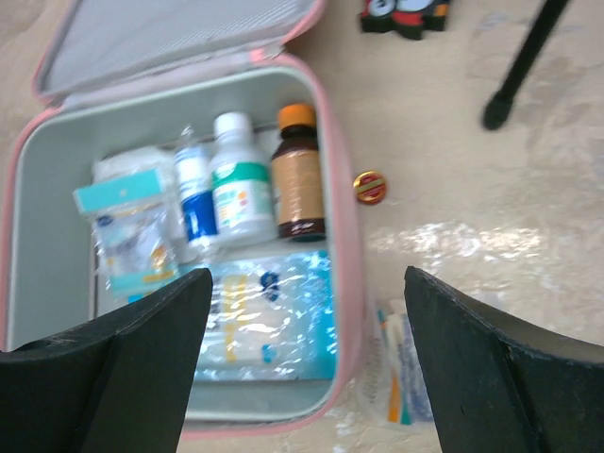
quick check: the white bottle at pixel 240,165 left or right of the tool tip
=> Left
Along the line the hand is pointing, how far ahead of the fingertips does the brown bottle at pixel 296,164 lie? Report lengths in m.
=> Approx. 0.118 meters
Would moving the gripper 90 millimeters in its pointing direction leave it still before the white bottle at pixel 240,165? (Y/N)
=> Y
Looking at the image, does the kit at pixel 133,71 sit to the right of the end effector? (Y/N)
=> N
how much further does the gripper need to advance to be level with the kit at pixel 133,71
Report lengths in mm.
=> Approx. 178 millimeters
